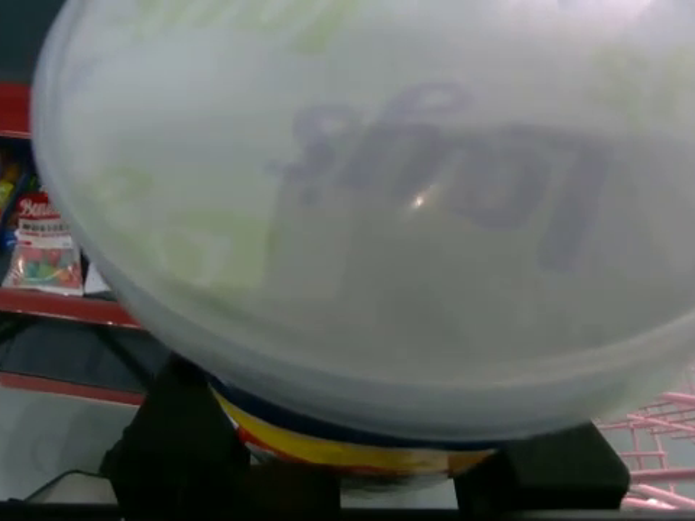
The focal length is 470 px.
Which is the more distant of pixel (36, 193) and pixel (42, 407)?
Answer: Pixel (42, 407)
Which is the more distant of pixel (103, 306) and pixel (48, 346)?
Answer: Pixel (48, 346)
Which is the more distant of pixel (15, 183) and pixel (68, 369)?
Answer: Pixel (68, 369)
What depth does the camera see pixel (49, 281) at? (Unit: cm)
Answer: Approximately 68.5 cm
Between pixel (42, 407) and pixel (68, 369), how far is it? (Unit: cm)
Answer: Approximately 15.7 cm
